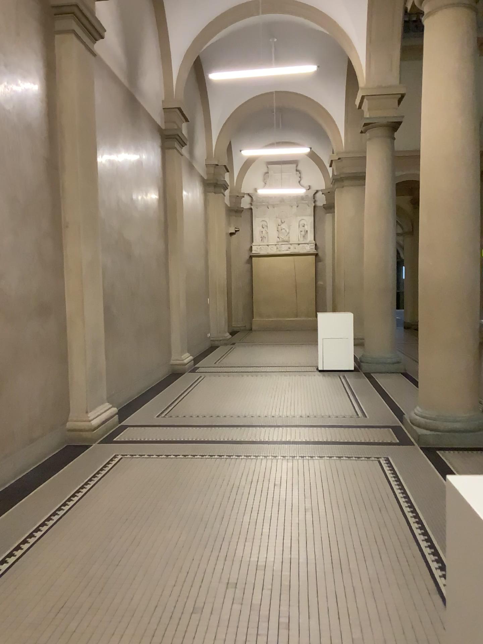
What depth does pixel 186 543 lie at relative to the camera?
3072mm

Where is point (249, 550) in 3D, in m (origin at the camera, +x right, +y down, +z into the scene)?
(0.04, 1.28, 2.97)

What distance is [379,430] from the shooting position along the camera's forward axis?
4.98m

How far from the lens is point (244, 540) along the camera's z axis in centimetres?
309

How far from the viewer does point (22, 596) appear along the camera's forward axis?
2.61 metres

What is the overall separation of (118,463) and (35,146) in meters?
2.78

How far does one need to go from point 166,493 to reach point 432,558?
1.89 m

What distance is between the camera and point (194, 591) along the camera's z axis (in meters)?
2.60

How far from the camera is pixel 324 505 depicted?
3564 mm

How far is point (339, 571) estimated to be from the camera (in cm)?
275

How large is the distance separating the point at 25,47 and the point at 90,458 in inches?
136

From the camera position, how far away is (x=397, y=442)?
4.72 meters

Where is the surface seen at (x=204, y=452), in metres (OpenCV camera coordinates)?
(-0.34, 1.18, 4.75)

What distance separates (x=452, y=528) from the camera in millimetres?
1244

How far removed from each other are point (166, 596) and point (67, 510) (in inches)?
51.2

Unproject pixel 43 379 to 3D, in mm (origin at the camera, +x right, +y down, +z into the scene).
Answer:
(-1804, 540, 4832)
